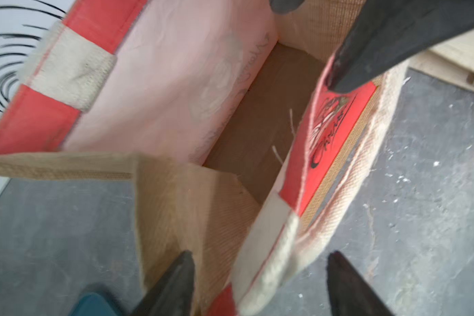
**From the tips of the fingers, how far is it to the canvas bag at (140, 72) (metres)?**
Approx. 0.148 metres.

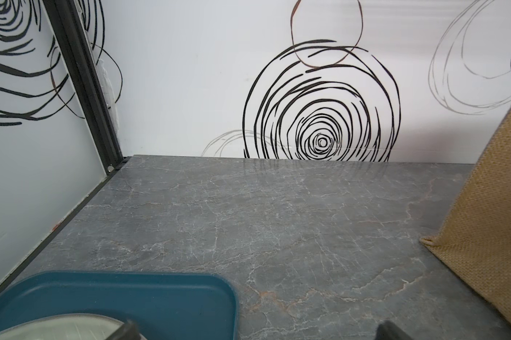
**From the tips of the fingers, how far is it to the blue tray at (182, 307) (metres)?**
Approx. 0.159 metres.

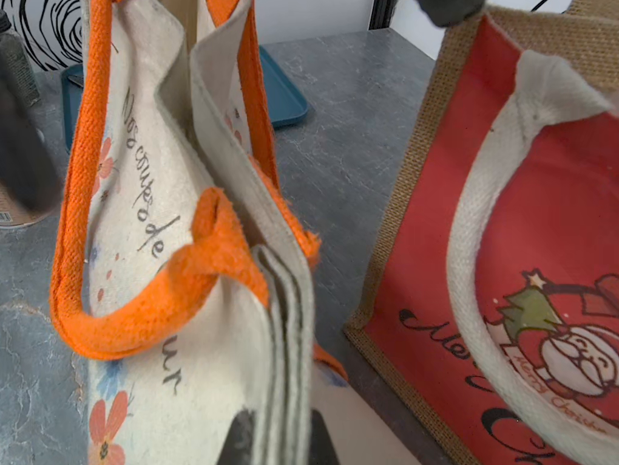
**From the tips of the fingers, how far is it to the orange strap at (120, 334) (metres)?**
Approx. 0.060 metres.

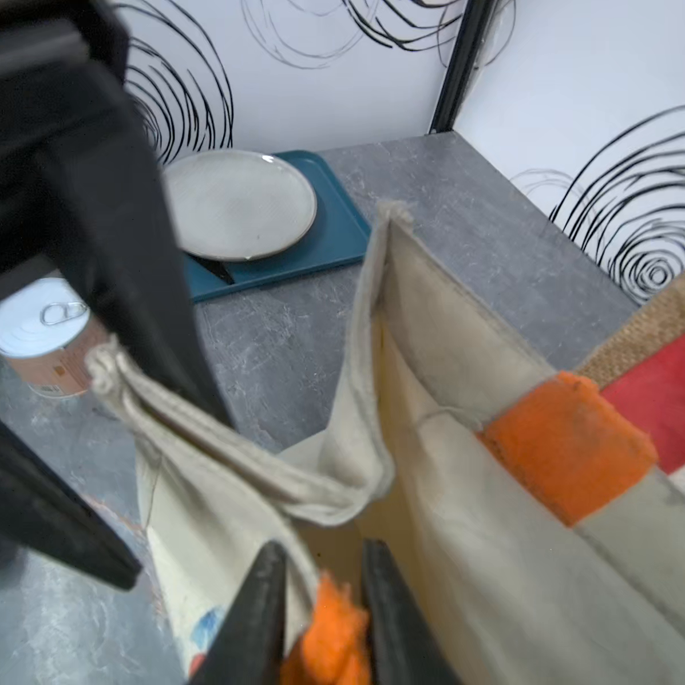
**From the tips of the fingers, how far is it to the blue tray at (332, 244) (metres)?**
Approx. 0.416 metres.

